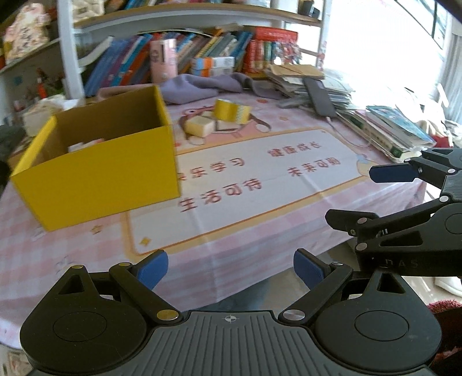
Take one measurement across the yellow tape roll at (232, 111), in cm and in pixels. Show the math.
Actual size ≈ 4.4 cm
Edge pixels: (229, 122), (233, 102)
Apparent size = √((233 − 229)² + (122 − 102)²) = 20 px
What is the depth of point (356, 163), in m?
0.410
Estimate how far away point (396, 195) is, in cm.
39.1
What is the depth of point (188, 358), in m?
0.042
